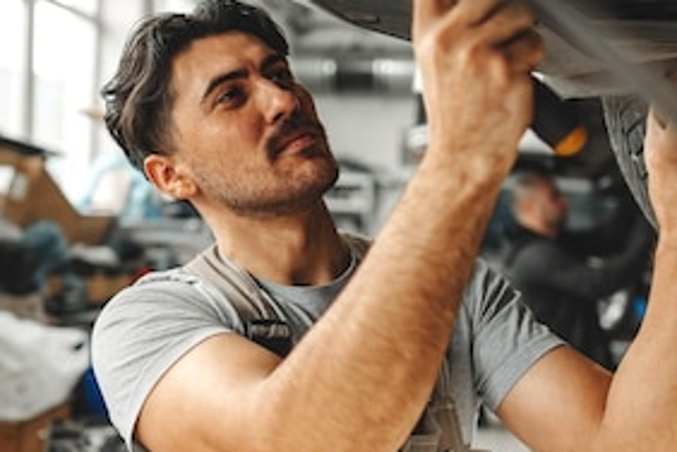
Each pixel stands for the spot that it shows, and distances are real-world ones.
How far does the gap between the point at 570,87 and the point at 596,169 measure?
285cm

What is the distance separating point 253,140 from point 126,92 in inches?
7.5

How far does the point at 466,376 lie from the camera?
1.16 meters

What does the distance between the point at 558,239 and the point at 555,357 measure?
2.02m

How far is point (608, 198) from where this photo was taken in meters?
4.33

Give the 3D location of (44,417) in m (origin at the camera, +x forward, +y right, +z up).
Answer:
(3.01, -0.89, -0.58)

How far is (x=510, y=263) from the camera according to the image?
3153 millimetres

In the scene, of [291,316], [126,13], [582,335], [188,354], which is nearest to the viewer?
[188,354]

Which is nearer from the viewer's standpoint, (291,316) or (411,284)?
(411,284)

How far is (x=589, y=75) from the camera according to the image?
0.89 metres

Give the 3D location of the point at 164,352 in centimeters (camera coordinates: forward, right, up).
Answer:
(93, -16, -12)

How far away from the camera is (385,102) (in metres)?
7.76

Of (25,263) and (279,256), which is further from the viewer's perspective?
(25,263)

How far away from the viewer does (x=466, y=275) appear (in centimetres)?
74

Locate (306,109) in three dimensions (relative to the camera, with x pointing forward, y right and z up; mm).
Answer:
(1148, -37, 135)

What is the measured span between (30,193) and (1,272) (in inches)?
25.2

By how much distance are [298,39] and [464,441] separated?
6.58 m

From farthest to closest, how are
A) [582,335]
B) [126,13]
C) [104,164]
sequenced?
[126,13] → [104,164] → [582,335]

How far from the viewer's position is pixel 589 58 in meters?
0.79

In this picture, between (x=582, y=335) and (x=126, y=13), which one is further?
(x=126, y=13)

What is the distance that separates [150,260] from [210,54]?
11.9 ft

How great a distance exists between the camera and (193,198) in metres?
1.19

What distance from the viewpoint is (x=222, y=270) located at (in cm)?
109
